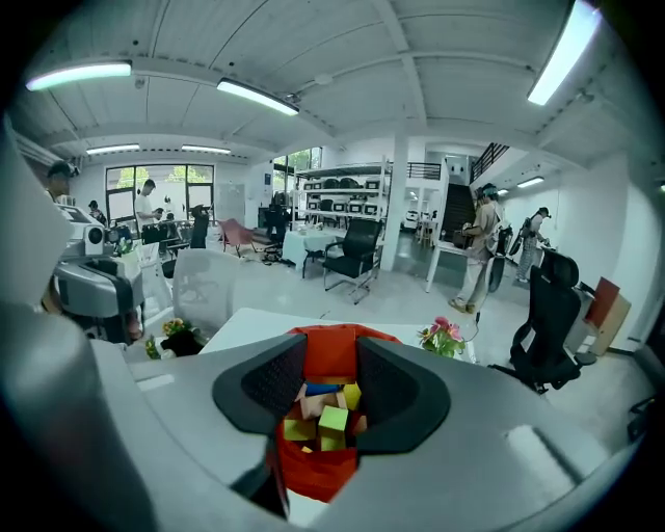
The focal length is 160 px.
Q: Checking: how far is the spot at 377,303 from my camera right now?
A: about 191.4 cm
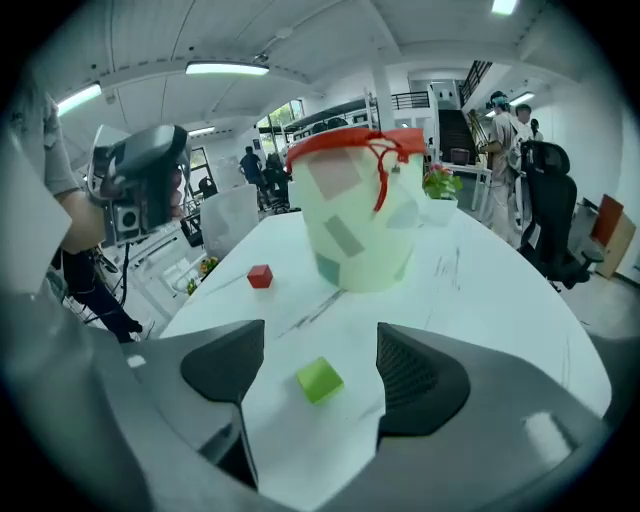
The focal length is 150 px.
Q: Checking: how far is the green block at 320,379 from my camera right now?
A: about 10.4 cm
